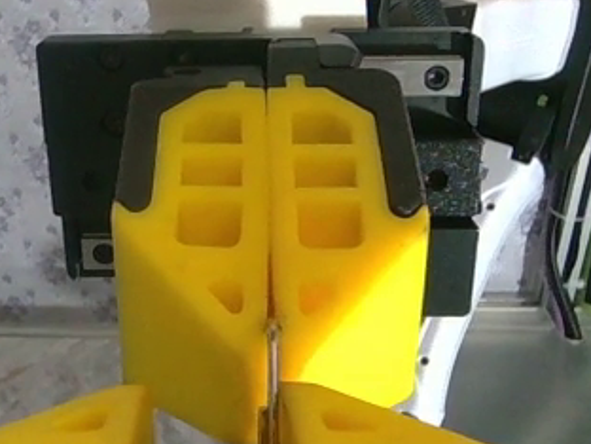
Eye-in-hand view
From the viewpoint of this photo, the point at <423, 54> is 17.5 centimetres away.
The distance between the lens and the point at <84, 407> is 8.3 centimetres.
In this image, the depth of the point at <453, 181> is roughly 17.7 centimetres.
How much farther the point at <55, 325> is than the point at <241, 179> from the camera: 72.3 centimetres.
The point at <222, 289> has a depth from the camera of 10.8 centimetres.
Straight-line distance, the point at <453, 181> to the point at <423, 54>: 3.0 centimetres.
